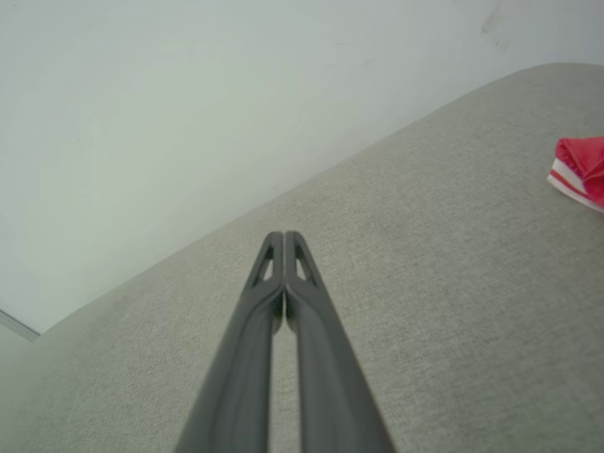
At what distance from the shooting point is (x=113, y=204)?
67.7 centimetres

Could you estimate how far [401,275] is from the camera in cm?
23.7

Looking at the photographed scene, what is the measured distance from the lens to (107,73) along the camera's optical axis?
0.533 m

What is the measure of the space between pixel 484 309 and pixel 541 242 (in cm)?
6.1

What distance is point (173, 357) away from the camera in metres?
0.298

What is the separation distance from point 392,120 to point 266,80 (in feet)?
0.829

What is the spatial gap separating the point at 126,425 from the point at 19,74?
652 mm

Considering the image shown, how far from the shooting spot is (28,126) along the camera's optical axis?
57.3 centimetres

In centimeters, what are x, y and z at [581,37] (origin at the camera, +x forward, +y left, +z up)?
(54.3, -48.9, 33.1)

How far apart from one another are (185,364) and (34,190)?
0.656 m

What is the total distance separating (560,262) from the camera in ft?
0.623

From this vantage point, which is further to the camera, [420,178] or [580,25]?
[580,25]

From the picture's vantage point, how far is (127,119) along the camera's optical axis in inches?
22.78

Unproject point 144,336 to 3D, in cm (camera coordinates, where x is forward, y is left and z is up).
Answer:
(35.6, 18.8, -13.1)

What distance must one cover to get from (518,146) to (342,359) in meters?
0.303

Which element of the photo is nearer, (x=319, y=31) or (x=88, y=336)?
(x=88, y=336)

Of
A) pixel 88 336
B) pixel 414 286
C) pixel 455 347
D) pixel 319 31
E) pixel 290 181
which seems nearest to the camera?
pixel 455 347

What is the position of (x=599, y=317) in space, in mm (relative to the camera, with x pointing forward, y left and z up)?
(162, -151, -46)

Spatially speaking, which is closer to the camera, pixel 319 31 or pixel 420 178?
pixel 420 178

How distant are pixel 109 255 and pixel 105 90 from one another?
0.407 m

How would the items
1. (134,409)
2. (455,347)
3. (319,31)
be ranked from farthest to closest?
1. (319,31)
2. (134,409)
3. (455,347)

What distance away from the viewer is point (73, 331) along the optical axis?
50.2 cm

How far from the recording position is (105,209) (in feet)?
2.241
